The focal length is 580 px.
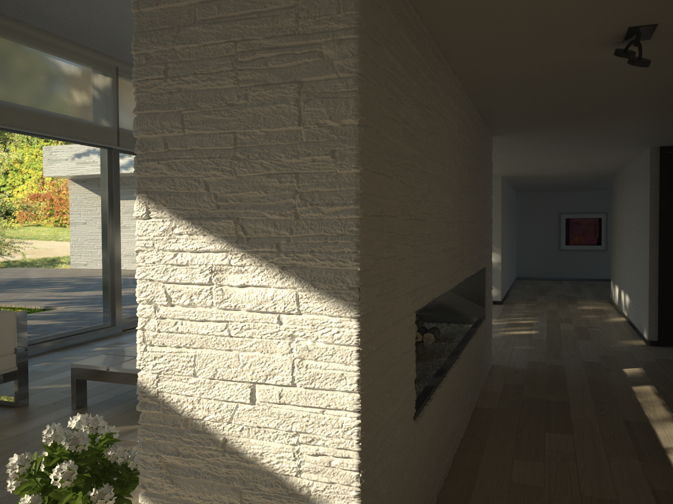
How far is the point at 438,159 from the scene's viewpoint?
251 cm

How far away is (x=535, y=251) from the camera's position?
12924 mm

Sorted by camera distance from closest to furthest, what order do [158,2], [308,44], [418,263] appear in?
[308,44], [158,2], [418,263]

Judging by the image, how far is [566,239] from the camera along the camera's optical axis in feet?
41.6

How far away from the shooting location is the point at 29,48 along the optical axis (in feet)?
17.5

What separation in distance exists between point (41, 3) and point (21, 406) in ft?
10.6

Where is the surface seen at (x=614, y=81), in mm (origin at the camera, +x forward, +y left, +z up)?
(3083, -1473, 866)

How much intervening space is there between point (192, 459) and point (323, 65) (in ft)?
3.77

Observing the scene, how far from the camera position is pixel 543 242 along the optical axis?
12.9m

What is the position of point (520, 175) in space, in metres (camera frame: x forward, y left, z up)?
(8.76, -2.76, 1.04)

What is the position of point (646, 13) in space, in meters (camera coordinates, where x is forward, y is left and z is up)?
(2.11, -1.12, 0.84)

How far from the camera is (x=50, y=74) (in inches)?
219

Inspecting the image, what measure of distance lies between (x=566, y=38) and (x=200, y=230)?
1.72 metres

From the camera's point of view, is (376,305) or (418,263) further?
(418,263)

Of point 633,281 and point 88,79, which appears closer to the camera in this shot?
point 88,79

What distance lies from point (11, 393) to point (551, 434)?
3.68 meters

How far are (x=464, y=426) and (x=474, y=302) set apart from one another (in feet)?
4.50

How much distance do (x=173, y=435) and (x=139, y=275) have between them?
47 centimetres

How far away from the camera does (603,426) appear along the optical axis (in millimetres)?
3436

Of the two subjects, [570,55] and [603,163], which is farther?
[603,163]

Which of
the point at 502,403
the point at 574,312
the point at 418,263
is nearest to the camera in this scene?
the point at 418,263

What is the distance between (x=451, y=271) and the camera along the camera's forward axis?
2.83 metres

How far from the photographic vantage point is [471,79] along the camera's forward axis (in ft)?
9.97
